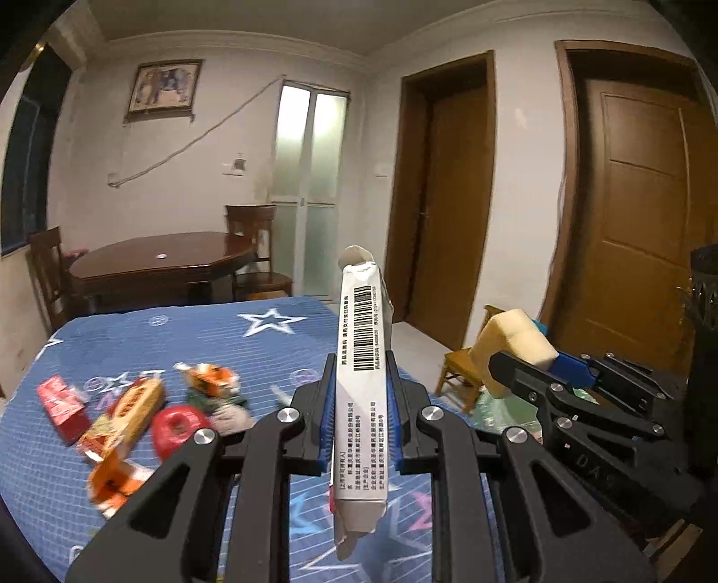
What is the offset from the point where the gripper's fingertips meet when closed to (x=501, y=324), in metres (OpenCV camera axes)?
(0.082, -0.019, 0.016)

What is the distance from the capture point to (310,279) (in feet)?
8.766

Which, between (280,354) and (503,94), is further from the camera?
(503,94)

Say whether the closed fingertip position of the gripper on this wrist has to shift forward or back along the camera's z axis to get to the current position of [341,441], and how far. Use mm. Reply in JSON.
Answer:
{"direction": "back", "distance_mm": 44}

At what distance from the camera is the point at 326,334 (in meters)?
0.559

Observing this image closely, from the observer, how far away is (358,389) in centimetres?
9.8

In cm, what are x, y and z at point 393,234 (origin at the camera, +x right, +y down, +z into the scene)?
(25.6, -50.7, 216.9)

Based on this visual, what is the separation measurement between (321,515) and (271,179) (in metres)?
2.326

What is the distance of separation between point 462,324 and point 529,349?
65.64 inches

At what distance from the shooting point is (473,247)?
5.923 feet

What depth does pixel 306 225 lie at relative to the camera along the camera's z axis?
2.462 metres

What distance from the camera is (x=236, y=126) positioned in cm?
173.3

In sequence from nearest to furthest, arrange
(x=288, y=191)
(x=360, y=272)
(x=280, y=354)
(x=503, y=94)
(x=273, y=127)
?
(x=360, y=272) < (x=280, y=354) < (x=503, y=94) < (x=273, y=127) < (x=288, y=191)

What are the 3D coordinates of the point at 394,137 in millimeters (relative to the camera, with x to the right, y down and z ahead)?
(269, -1315, 1980)

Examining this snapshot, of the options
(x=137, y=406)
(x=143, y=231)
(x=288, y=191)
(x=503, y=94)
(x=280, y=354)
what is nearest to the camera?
(x=137, y=406)

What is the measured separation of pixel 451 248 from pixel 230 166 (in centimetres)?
184.8

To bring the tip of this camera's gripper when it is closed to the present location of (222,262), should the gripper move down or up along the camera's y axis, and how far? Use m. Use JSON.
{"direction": "up", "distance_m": 0.185}

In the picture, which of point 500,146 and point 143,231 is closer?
point 500,146

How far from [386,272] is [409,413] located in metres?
2.213

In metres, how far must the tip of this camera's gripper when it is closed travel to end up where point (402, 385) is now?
0.040

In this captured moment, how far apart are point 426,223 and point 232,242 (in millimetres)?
1517

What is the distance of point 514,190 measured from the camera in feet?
4.039

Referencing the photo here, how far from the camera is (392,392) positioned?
9.1 centimetres

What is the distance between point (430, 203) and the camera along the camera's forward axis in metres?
2.127

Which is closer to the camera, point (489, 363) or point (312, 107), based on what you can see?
point (489, 363)

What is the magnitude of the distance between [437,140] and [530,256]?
4.339 feet

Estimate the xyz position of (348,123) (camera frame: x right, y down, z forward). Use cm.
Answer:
(-12.3, -165.2, 224.9)
